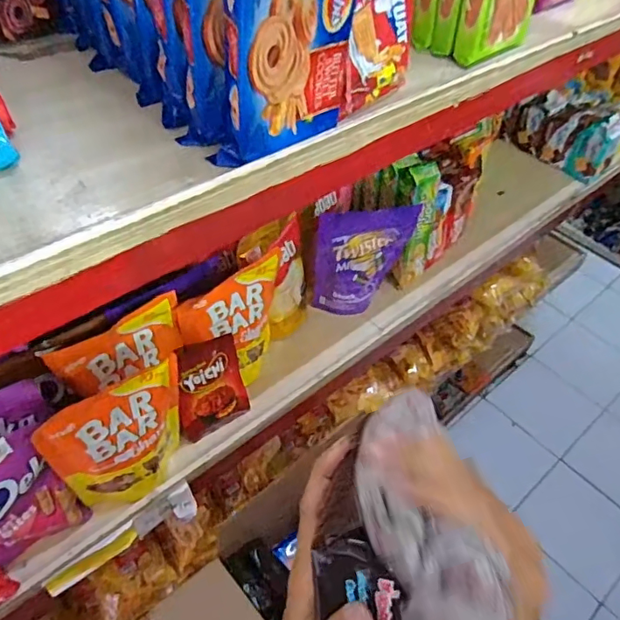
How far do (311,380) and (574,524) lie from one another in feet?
4.068

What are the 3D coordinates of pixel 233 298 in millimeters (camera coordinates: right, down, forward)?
(-98, -14, 647)

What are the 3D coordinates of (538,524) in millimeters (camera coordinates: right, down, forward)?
(674, 636, 1565)

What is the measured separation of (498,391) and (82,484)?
1597mm

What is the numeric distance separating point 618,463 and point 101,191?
1875 mm

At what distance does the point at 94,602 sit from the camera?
2.725 feet

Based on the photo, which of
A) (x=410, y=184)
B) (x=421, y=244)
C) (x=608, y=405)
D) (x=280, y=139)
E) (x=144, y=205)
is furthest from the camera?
(x=608, y=405)

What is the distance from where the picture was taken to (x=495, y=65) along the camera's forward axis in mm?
600

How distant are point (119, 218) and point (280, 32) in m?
0.175

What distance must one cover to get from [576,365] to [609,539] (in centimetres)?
64.4

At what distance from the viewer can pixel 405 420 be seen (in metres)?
0.286

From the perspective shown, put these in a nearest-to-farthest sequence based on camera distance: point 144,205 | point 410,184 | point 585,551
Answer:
point 144,205 < point 410,184 < point 585,551

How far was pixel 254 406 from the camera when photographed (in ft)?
2.461

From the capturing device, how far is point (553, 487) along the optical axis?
166.0cm

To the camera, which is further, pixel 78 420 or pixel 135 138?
pixel 78 420

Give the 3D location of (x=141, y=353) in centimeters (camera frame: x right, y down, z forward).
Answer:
(-19.8, 5.1, 59.7)

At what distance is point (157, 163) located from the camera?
426 millimetres

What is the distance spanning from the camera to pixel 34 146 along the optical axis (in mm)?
422

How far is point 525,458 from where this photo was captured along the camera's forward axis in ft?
5.925

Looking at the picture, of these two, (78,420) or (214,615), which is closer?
(78,420)

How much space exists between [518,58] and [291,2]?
364mm

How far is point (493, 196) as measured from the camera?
114.4 centimetres

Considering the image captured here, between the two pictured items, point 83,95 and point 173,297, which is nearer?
point 83,95
